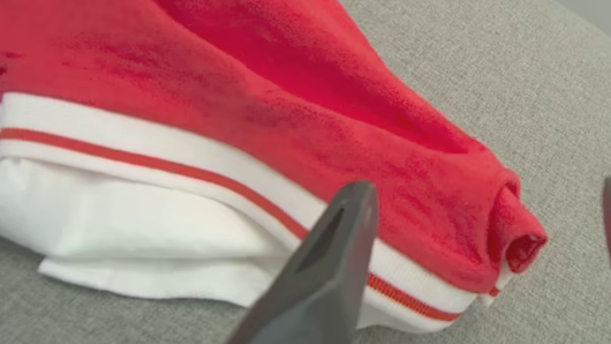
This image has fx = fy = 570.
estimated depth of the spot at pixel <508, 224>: 0.170 meters
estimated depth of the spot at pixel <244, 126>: 0.196 meters
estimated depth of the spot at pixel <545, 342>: 0.198 meters
